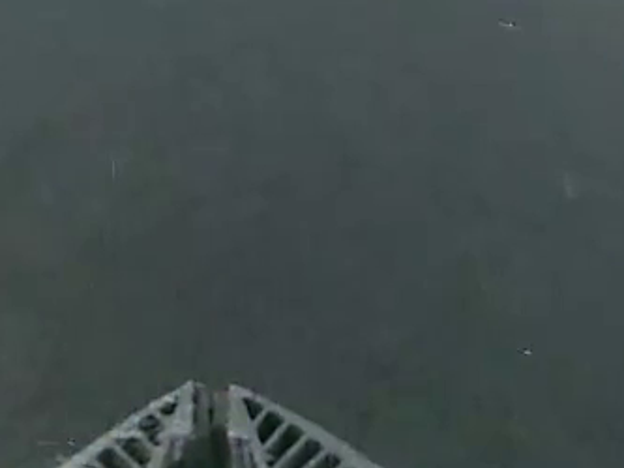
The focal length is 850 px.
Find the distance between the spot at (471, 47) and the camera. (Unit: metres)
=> roughly 0.38 metres
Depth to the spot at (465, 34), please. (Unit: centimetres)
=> roughly 39 centimetres
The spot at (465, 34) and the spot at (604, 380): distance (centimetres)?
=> roughly 19 centimetres
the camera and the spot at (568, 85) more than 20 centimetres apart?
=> yes
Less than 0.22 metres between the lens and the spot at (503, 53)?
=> no
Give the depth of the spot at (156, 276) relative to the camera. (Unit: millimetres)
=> roughly 249 millimetres
